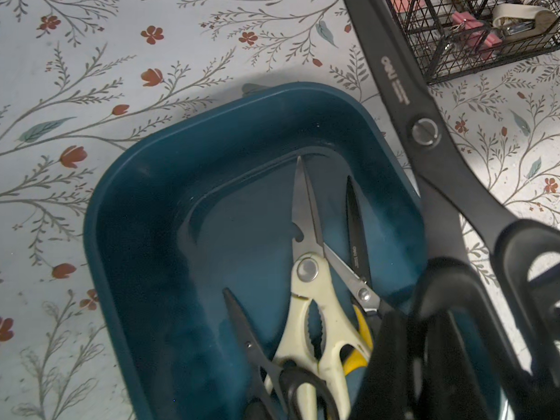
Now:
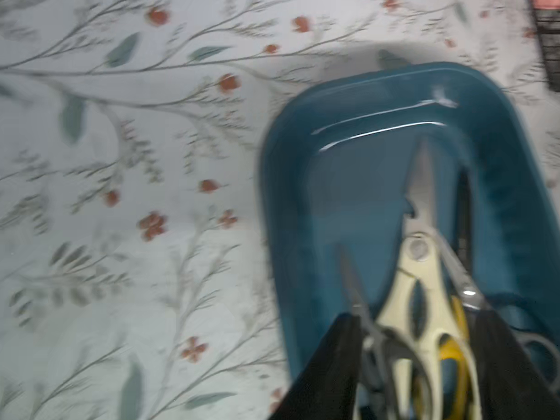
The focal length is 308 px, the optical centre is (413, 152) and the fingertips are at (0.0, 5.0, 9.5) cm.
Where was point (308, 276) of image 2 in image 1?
[188, 333]
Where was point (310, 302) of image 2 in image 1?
[193, 360]
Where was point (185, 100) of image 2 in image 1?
[21, 186]
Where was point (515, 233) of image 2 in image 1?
[402, 227]
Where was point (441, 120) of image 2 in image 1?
[318, 141]
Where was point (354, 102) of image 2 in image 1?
[206, 145]
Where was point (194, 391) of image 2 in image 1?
out of view
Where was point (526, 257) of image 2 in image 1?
[415, 247]
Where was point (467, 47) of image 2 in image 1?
[336, 62]
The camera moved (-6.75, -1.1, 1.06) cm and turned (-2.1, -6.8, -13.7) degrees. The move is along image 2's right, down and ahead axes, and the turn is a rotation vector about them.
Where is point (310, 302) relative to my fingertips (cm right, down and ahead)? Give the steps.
Same point in image 1: (193, 360)
Lens distortion: small
Without the rotation = (193, 360) rotated by (2.1, 6.8, 13.7) degrees = (211, 281)
Disparity in x = 211 - 310 = -99 px
Pixels from centre = 211 - 413 = -202 px
Depth = (focal length * move right - pixels from centre * move ahead) / disparity = (308 * (-6.75) - (-202) * 1.06) / (-99) = (-2079 - (-214.12)) / (-99) = -1864.88 / (-99) = 18.8 cm
Right of the camera ~ -6.3 cm
Down from the camera ~ 8.7 cm
Offset = (right, down, depth) - fingertips = (-6.3, 8.7, 18.8) - (0.0, 5.0, 9.5) = (-6.3, 3.7, 9.3) cm
Between the fingers? no
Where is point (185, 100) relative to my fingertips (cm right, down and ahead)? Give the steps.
Same point in image 1: (21, 186)
Lens distortion: small
Without the rotation = (21, 186) rotated by (2.1, 6.8, 13.7) degrees = (108, 93)
Disparity in x = 108 - 185 = -77 px
Pixels from centre = 108 - 413 = -305 px
Depth = (focal length * move right - pixels from centre * move ahead) / disparity = (308 * (-6.75) - (-305) * 1.06) / (-77) = (-2079 - (-323.3)) / (-77) = -1755.7 / (-77) = 22.8 cm
Right of the camera ~ -16.9 cm
Down from the camera ~ -3.6 cm
Offset = (right, down, depth) - fingertips = (-16.9, -3.6, 22.8) - (0.0, 5.0, 9.5) = (-16.9, -8.6, 13.3) cm
Between the fingers? no
